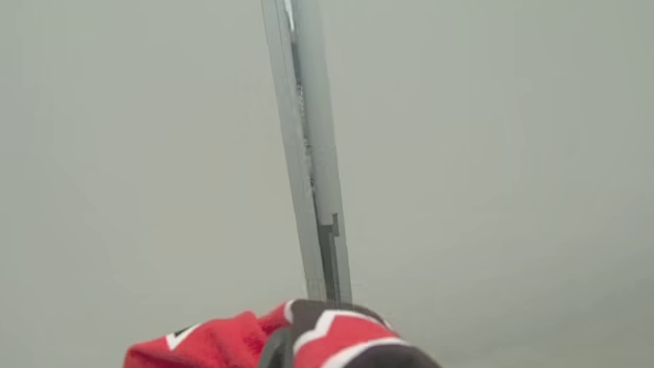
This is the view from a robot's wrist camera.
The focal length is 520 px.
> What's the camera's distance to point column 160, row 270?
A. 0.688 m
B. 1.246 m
A
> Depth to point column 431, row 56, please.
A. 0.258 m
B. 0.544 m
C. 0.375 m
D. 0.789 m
D
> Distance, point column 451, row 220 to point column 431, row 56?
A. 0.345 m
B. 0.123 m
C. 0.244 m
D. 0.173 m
C
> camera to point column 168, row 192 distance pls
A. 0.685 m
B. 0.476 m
A
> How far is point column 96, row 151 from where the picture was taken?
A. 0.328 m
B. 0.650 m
B
